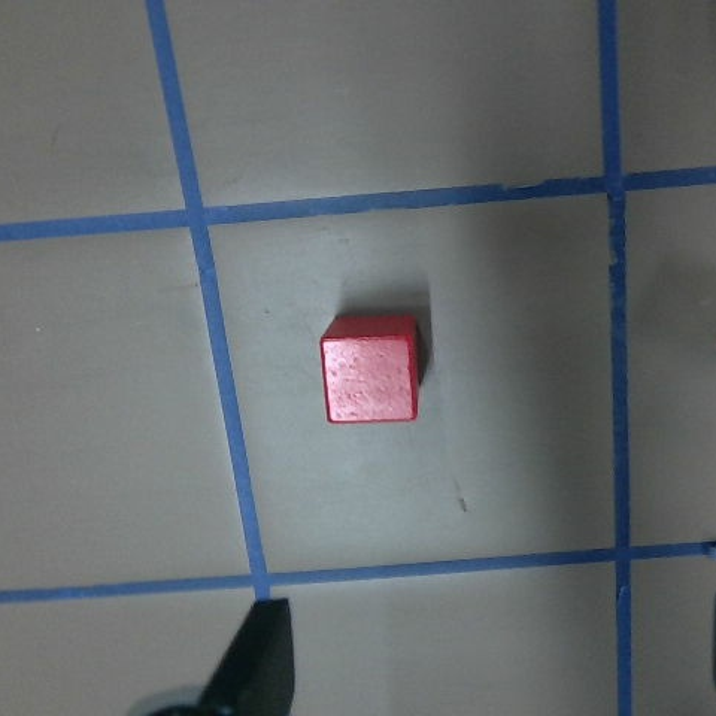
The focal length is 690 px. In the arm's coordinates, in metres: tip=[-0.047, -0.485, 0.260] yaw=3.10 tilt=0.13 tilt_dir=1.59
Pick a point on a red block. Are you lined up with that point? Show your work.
Red block: pixel (369, 351)
Going straight down, the gripper lands at: (463, 352)
Error right in the image ≈ -0.052 m
Error up in the image ≈ 0.014 m
Image right, in the arm's axes = (cos(yaw), sin(yaw)) = (cos(3.10), sin(3.10)) = (-0.999, 0.042)
Image up, in the arm's axes = (-sin(yaw), cos(yaw)) = (-0.042, -0.999)
Move = error right × image right + error up × image up = -0.052 × (-0.999, 0.042) + 0.014 × (-0.042, -0.999) = (0.051, -0.016) m
Target = tip + move = (-0.047, -0.485) + (0.051, -0.016) = (0.004, -0.501) m
Distance to move = √(0.051² + (-0.016)²) = 0.053 m
Lined up (within 0.02 m)? 0.053 ≥ 0.02, so no
